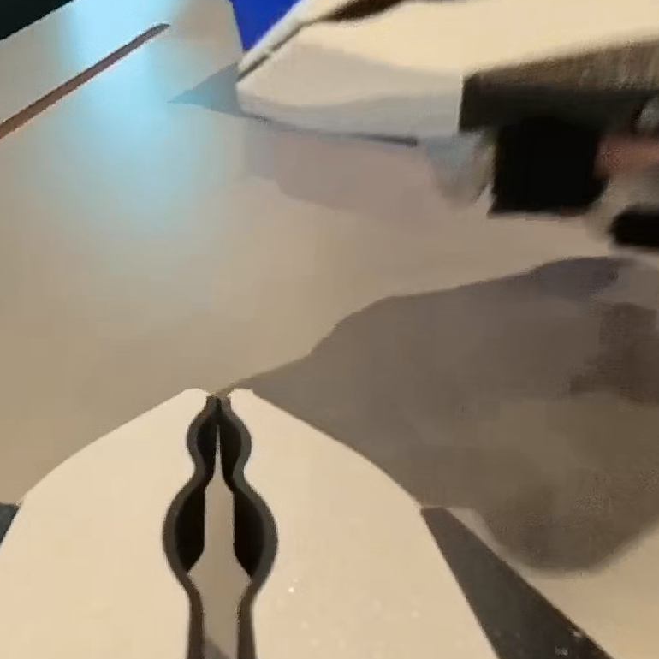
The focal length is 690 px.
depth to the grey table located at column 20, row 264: 33.6 centimetres
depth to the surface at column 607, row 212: 24.4 centimetres
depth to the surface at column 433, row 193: 35.1 centimetres
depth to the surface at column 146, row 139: 44.3 centimetres
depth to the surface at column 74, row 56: 59.6 centimetres
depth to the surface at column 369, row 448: 22.3 centimetres
